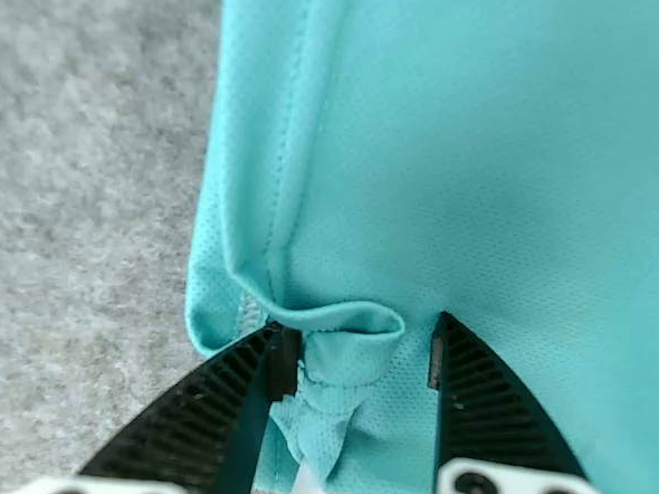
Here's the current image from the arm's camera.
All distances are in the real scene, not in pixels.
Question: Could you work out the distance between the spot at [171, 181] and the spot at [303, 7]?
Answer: Estimated: 41 mm.

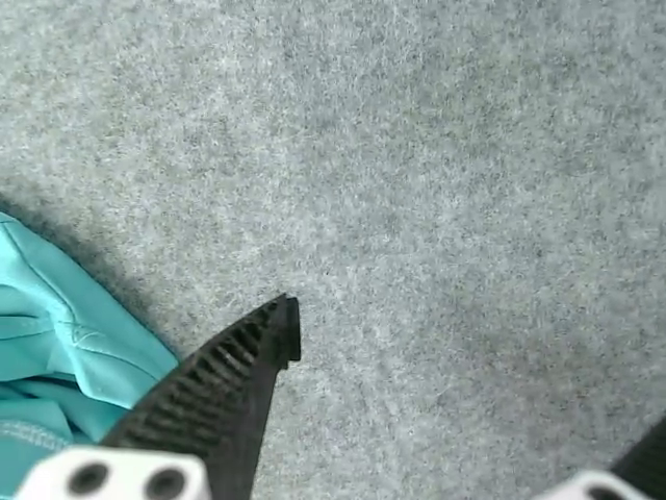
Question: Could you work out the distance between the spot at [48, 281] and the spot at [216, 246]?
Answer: Estimated: 63 mm.

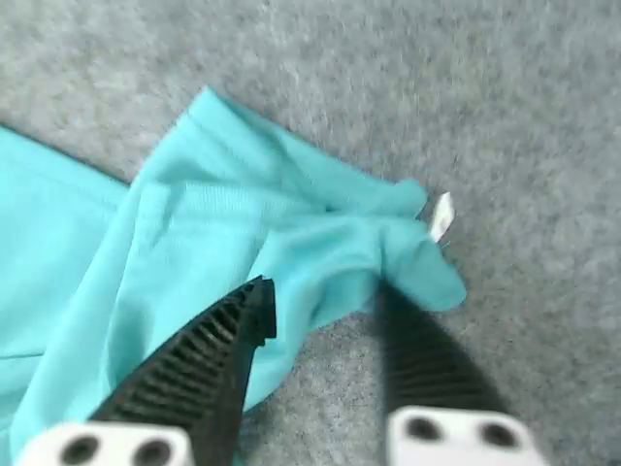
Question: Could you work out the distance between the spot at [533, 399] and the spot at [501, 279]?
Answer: Estimated: 53 mm.

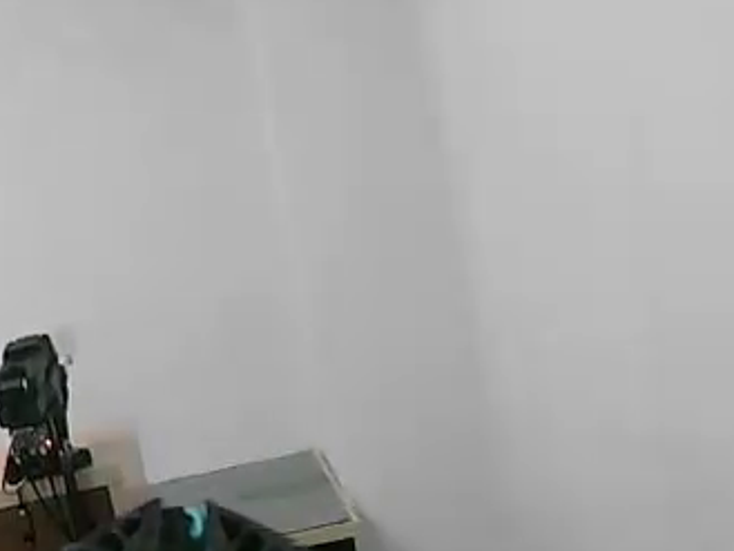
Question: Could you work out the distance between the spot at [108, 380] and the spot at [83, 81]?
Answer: Estimated: 490 mm.

